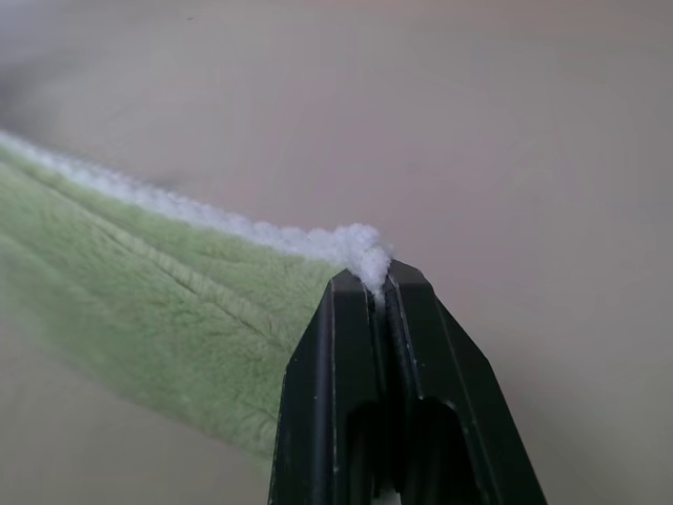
Camera distance of pixel <517, 450> in centimetres? Leave out the unit.

5.5

how far away is pixel <378, 366> from the camera in this shot
Measure in centimetres. Leave out the unit.

6.6

Pixel <352, 336> from pixel <423, 288>, distance in centimetres? Leave out the unit.

1.8

distance camera pixel <376, 378>
Measure in centimetres. Leave out the unit.

6.2

Check whether the distance from the camera to pixel <352, 336> exceeds 2.7 cm. Write 1 for yes and 0 for no.

1

Work out how far pixel <423, 288> is from the camera's viewpoint. Measure in centimetres. Leave out the unit.

7.6

Please determine how far apart pixel <378, 366> and pixel <376, 378> are. Measure in centimetres. Leave out the unit.

0.4

In the actual world, pixel <464, 374> is how far from pixel <517, 450> in centimetres? Leave out the unit.

1.2

